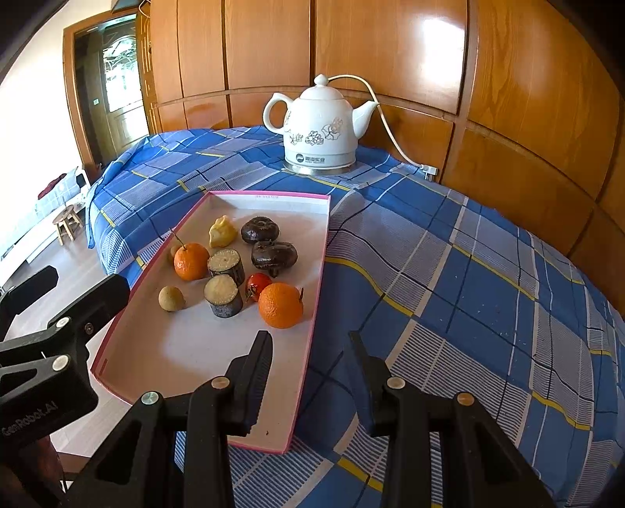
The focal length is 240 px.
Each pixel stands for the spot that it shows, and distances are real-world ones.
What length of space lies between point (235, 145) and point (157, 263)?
492 millimetres

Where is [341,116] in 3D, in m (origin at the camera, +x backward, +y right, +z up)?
(-0.360, 0.060, 0.280)

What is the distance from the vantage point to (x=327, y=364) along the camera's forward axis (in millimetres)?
176

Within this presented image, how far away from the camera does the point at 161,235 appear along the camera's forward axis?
310 millimetres

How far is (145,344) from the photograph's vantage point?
19.0cm

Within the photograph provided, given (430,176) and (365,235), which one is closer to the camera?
(365,235)

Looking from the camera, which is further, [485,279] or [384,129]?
[384,129]

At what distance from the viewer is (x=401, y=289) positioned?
0.810 ft

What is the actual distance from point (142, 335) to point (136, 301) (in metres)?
0.04

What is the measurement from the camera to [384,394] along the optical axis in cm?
7.2

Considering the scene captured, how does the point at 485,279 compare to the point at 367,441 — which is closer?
the point at 367,441

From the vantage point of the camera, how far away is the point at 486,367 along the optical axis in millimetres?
180

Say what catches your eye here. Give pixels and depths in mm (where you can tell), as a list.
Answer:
- white flowered kettle (320,125): 362 mm
- small tan round fruit (171,298): 206 mm
- pink-edged tray (308,297)
- blue plaid cloth (449,273): 268 mm
- small red fruit (258,285): 215 mm
- stem (178,239): 272 mm

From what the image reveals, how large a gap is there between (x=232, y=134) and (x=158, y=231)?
0.55m

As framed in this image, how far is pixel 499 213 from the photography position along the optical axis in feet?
1.26

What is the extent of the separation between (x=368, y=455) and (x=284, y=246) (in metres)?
0.20

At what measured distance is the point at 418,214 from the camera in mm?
346

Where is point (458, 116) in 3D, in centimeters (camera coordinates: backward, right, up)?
(-34.8, 31.7, 32.8)
